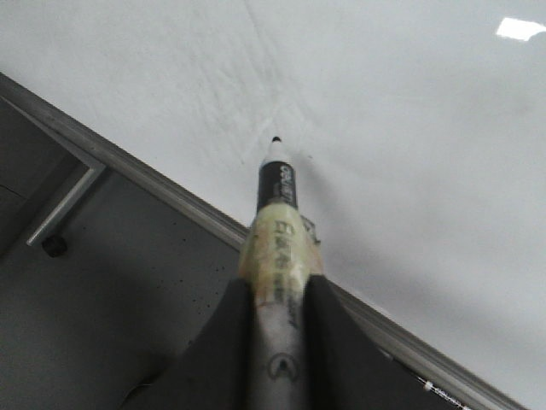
**Which of the spot at pixel column 208, row 86 and the point at column 278, row 222 is at the greater distance from the camera? Format: JSON**
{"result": "spot at pixel column 208, row 86"}

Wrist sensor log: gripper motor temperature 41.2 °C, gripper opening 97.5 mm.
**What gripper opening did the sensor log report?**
97.5 mm

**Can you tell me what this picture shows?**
A marker with a black tip is held upright in the frame by a dark gripper over a scuffed white surface with a metal edge, with a dark grey floor below.

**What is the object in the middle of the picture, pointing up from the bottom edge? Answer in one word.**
Marker

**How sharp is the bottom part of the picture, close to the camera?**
Blurry and out of focus

